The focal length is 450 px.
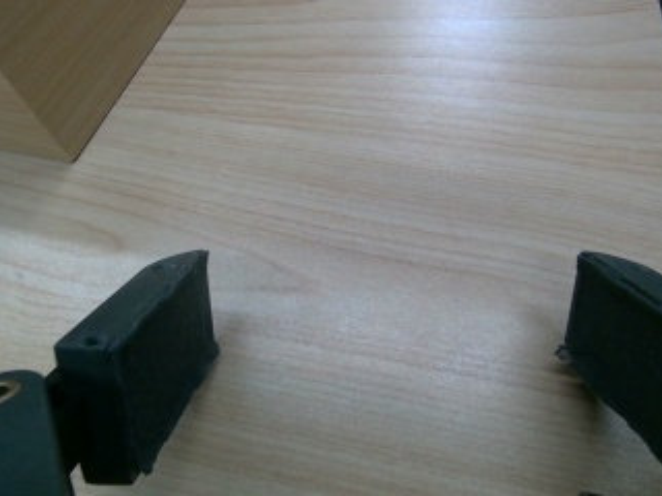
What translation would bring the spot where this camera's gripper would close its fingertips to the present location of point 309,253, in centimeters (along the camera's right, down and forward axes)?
(-2.0, -0.5, 0.3)

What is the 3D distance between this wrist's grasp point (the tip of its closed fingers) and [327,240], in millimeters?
18

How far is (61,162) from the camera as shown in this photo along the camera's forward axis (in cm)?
13.3

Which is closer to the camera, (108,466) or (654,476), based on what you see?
(108,466)

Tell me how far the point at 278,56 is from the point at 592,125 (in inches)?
4.08

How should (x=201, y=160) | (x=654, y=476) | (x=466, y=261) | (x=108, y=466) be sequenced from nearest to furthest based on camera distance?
1. (x=108, y=466)
2. (x=654, y=476)
3. (x=466, y=261)
4. (x=201, y=160)

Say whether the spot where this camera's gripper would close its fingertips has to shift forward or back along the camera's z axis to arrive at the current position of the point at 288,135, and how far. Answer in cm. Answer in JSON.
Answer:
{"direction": "forward", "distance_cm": 2.3}

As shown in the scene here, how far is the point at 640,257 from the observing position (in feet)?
0.359

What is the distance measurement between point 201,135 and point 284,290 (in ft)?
0.192

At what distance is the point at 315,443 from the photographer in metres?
0.092

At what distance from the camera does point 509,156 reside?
128mm

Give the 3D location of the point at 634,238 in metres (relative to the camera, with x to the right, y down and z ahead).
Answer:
(0.079, -0.002, 0.112)

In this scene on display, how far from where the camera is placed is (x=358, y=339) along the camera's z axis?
0.102m

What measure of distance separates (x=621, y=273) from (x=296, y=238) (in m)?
0.073

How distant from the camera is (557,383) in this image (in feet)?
0.313

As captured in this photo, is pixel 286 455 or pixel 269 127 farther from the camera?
pixel 269 127

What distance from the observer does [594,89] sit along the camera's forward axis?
0.140 m

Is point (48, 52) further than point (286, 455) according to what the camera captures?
Yes

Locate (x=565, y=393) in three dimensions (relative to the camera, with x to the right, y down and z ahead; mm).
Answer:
(51, 31, 94)

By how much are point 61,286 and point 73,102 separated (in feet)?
0.173

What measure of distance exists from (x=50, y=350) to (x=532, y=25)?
17.9cm

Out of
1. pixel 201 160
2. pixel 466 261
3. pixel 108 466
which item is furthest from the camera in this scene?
pixel 201 160

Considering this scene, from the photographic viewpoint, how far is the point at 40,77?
11.6cm

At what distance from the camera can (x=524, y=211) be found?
11.8cm

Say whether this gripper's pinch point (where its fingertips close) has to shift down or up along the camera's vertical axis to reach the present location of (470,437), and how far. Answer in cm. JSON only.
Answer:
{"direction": "down", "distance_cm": 3.2}

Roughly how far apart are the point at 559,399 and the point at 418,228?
0.051 meters

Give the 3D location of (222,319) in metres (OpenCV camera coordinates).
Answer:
(-0.025, 0.017, 0.107)
